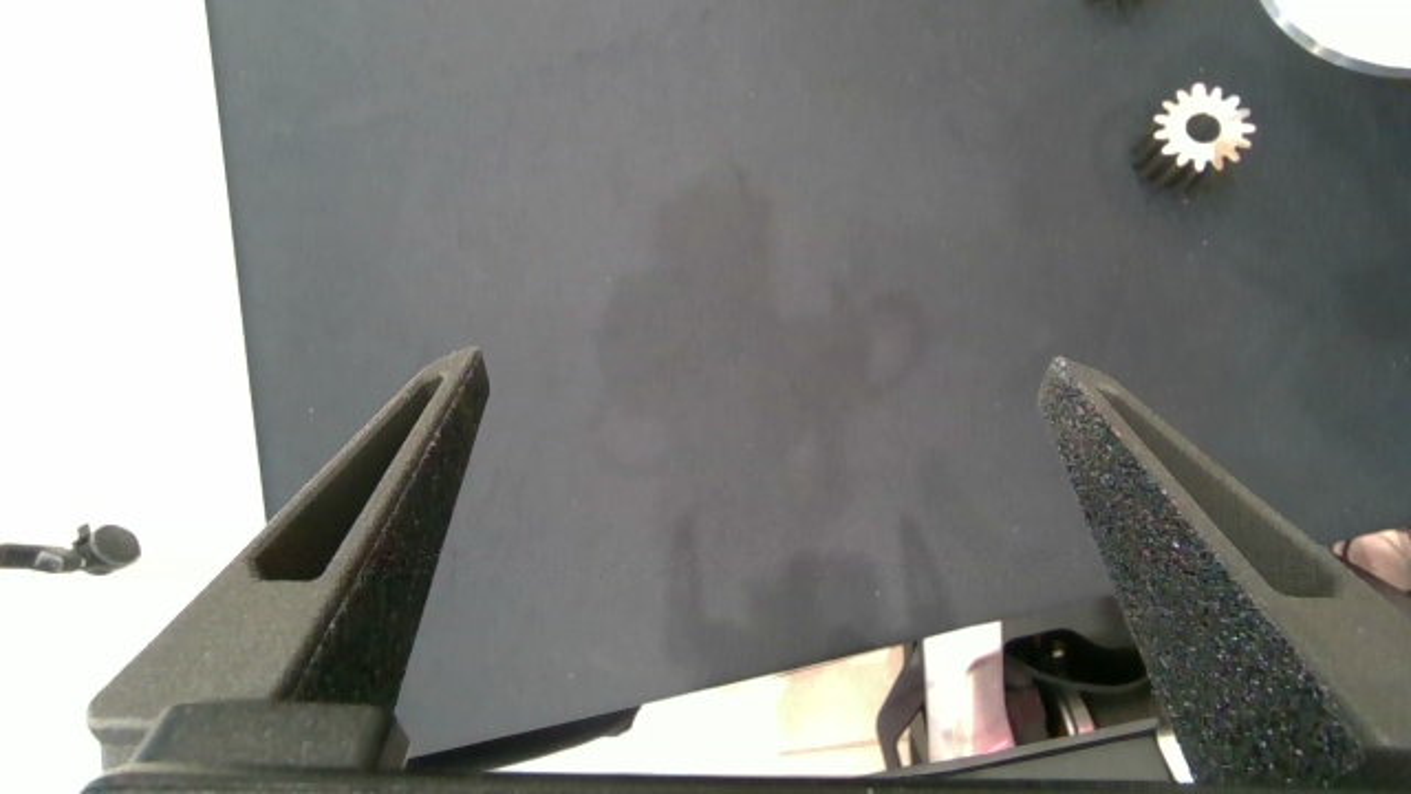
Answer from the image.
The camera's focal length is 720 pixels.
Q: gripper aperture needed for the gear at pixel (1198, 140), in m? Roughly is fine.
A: About 0.04 m
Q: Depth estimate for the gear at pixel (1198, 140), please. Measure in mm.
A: About 328 mm
